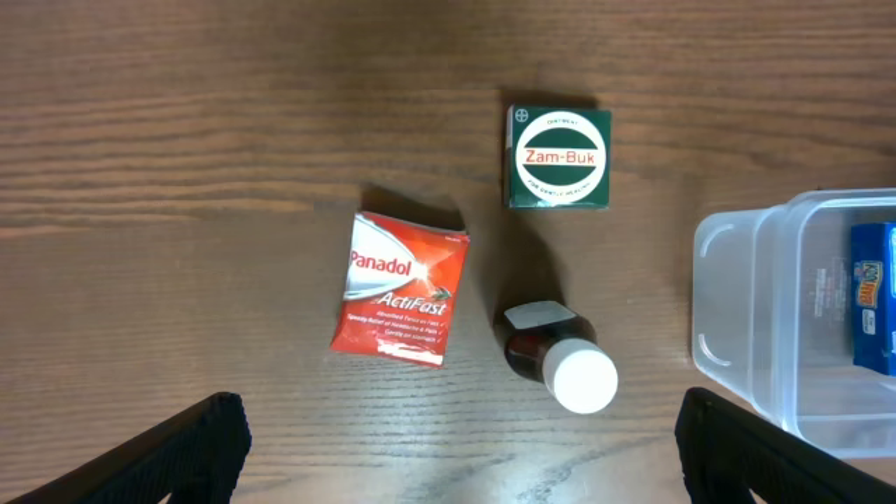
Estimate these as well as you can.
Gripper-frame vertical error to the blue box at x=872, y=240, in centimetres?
5.2 centimetres down
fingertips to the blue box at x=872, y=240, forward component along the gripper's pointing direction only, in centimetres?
20.3 centimetres
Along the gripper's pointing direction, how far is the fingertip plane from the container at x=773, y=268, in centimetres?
13.1 centimetres
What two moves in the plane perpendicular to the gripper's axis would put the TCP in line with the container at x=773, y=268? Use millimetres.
163 millimetres right, then 35 millimetres down
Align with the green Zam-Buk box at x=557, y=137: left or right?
Right
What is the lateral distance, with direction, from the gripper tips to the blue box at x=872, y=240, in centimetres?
28.1 centimetres right
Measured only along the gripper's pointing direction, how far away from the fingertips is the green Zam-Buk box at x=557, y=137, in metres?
0.211 metres
